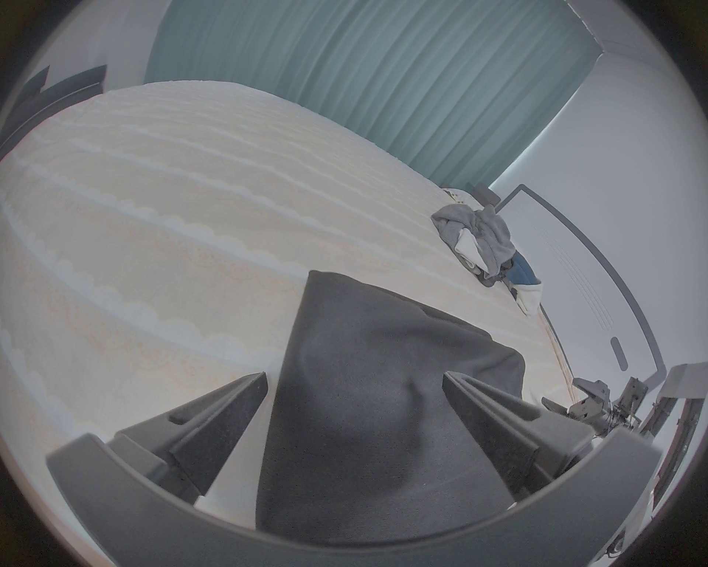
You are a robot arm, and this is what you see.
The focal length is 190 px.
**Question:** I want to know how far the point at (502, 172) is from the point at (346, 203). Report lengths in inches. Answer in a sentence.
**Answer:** The segment joining the point at (502, 172) and the point at (346, 203) has a length of 73.1 inches.

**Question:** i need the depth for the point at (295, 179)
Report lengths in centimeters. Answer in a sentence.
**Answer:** The depth of the point at (295, 179) is 24.5 centimeters.

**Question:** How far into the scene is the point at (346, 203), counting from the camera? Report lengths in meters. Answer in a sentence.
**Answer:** Seen from the camera, the point at (346, 203) lies at a depth of 0.275 meters.

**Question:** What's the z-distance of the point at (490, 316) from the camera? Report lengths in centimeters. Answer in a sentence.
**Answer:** The estimated depth of the point at (490, 316) from the camera is 32.1 centimeters.

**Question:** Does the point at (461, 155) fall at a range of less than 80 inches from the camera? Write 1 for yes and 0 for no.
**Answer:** 1

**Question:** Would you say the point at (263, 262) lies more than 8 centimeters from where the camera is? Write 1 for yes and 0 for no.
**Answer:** 1

